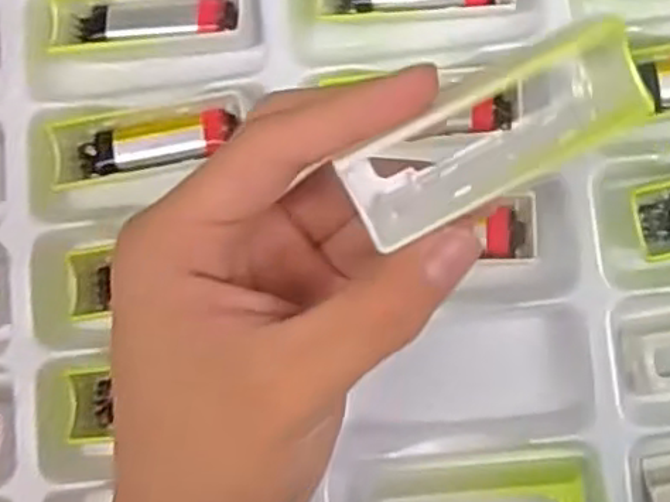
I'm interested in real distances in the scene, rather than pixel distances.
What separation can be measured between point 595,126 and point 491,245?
0.11 m

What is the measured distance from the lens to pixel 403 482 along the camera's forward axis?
1.067 feet

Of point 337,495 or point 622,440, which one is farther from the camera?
point 337,495

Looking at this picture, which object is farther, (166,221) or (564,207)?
(564,207)

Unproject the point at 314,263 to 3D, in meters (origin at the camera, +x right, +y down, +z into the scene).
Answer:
(-0.005, 0.003, 0.247)

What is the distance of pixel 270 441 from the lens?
20.8 centimetres

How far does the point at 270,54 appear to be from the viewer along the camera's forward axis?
1.113 feet

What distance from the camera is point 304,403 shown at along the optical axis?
0.20m

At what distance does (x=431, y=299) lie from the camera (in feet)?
0.68

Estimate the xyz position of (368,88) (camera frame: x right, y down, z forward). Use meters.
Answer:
(0.008, -0.039, 0.199)

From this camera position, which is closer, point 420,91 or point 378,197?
point 420,91

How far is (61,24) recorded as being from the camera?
356 millimetres

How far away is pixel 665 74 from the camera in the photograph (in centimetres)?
29.7

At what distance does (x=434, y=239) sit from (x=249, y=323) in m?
0.05

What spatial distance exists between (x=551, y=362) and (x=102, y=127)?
0.674ft

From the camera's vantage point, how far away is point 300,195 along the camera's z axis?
0.813 ft

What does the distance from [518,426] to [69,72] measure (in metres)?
0.23

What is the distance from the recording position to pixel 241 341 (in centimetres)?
20.6

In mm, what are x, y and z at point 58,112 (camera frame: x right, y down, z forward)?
(-109, -57, 352)

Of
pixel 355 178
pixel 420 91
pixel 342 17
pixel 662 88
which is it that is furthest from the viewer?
pixel 342 17

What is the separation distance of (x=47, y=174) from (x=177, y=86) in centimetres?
6.1

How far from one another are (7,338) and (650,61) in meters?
0.27

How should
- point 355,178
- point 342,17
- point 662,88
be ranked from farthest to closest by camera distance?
point 342,17 → point 662,88 → point 355,178
